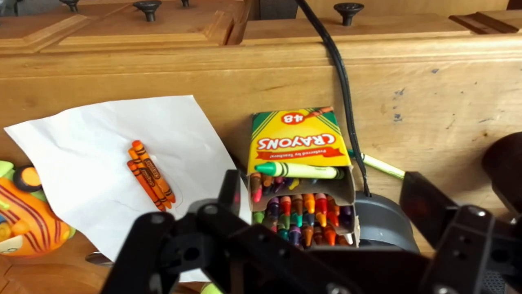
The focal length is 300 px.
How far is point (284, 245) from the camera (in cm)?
8.8
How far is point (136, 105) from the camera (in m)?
0.255
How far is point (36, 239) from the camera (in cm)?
31.1
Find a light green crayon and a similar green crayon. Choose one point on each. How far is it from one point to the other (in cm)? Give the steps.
Light green crayon: at (299, 170), depth ≈ 20.7 cm
Similar green crayon: at (381, 166), depth ≈ 30.5 cm
Offset across the image ≈ 9.6 cm
Depth offset = 30.5 − 20.7 = 9.8 cm
Total distance = √(offset across the image² + depth offset²) = √(9.6² + 9.8²) = 13.7 cm
